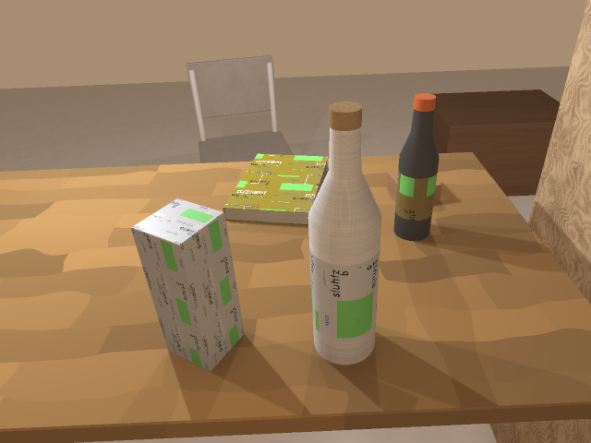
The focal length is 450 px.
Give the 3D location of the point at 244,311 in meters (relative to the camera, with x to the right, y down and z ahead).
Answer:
(-0.070, 0.123, 0.622)

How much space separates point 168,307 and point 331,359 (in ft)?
0.65

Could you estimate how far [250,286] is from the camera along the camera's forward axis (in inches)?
26.16

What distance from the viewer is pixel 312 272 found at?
0.49 metres

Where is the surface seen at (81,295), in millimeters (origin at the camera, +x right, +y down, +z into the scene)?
(-309, 108, 670)

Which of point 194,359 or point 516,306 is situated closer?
point 194,359

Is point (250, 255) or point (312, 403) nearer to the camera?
point (312, 403)

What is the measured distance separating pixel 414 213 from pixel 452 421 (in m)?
0.32

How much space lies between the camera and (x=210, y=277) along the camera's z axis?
1.617 ft

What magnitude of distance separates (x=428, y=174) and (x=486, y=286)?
0.18 m

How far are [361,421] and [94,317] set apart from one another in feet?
1.26

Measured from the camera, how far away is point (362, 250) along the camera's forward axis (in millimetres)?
447

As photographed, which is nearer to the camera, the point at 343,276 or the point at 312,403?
the point at 343,276

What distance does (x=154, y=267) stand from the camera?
1.591ft

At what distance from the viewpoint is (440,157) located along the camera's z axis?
0.99m

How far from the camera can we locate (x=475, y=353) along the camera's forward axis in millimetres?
536

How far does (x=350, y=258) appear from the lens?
44.9 centimetres

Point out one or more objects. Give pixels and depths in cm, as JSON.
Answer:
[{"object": "bottle", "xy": [417, 173], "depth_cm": 67.0}, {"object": "book", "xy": [277, 189], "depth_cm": 85.2}, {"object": "box", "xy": [191, 281], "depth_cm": 46.8}]
